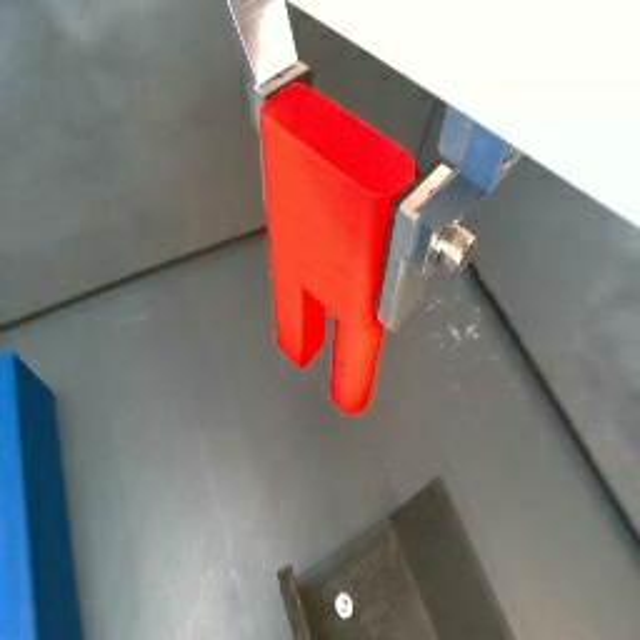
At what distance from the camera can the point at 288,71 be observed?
0.453 ft

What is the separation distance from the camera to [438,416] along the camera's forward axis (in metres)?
0.293

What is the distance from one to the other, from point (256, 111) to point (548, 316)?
0.265 metres

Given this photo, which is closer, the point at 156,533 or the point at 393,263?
the point at 393,263

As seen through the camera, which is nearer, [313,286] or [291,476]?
[313,286]

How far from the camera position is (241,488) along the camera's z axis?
26.4 cm

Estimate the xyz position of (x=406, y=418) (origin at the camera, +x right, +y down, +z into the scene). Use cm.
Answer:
(7.0, 5.3, 29.0)

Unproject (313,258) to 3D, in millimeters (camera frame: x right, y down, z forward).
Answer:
(1, -18, 145)

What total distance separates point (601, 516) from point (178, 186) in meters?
0.363

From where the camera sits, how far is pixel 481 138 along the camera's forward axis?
0.096 meters

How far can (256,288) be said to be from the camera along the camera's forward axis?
32.9 centimetres

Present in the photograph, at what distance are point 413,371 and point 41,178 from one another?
0.299 m

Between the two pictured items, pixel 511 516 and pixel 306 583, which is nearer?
pixel 306 583

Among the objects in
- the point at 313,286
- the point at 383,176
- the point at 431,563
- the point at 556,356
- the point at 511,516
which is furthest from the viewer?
the point at 556,356

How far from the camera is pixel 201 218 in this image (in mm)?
328

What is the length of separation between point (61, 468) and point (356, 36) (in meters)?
0.277

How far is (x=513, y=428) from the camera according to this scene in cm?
29.1

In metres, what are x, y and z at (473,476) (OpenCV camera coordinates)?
(0.114, 0.082, 0.276)

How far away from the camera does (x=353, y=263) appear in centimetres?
13.0

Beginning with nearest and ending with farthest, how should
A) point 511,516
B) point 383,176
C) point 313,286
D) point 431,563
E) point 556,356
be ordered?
1. point 383,176
2. point 313,286
3. point 431,563
4. point 511,516
5. point 556,356

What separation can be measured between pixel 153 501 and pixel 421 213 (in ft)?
0.759

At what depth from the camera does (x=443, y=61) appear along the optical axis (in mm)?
75

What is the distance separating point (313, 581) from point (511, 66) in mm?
231
